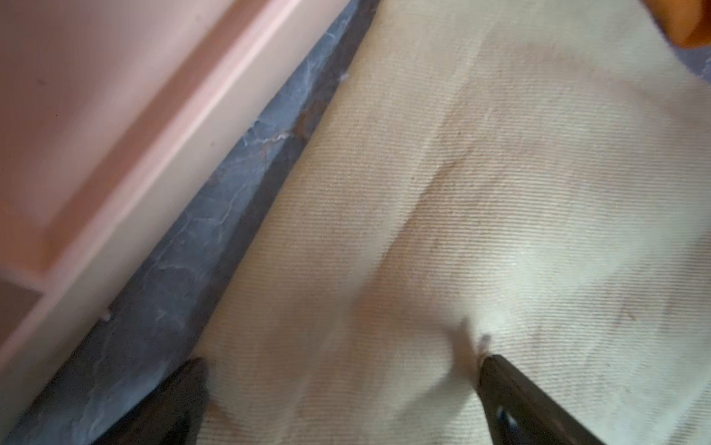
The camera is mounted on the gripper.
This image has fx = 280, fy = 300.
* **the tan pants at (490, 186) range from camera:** 101 millimetres
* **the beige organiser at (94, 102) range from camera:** 77 millimetres
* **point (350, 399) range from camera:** 98 millimetres
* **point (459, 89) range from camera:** 102 millimetres
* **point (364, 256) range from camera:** 101 millimetres
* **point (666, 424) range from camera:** 117 millimetres
